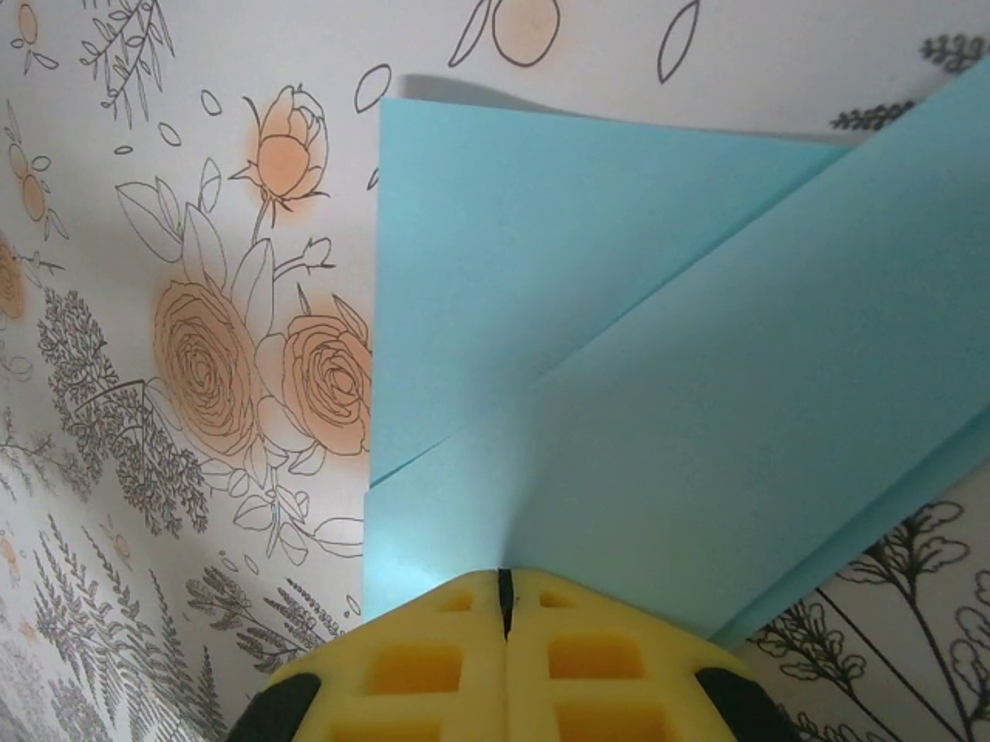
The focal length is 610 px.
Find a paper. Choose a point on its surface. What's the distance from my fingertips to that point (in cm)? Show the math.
Where the fingertips would meet: pixel (507, 600), depth: about 9.3 cm
Paper: pixel (682, 462), depth: about 7.4 cm
Ahead = object depth - fingertip depth = 7.4 - 9.3 = -1.9 cm
Right of the fingertips: about 2.1 cm
Down from the fingertips: about -2.4 cm
Total distance = sqrt(ahead^2 + right^2 + down^2) = sqrt((-1.9)^2 + 2.1^2 + (-2.4)^2) = 3.7 cm
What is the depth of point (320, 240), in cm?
9.9
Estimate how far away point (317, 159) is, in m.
0.095
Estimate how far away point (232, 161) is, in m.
0.106
